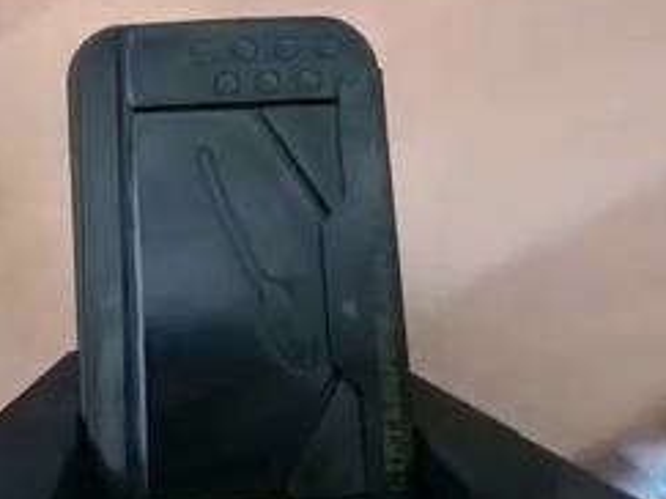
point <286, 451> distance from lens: 80 mm.
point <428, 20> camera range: 182 mm.
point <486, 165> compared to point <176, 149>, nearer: Point <176, 149>.
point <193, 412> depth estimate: 79 mm.
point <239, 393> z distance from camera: 80 mm.
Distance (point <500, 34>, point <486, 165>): 26 mm.
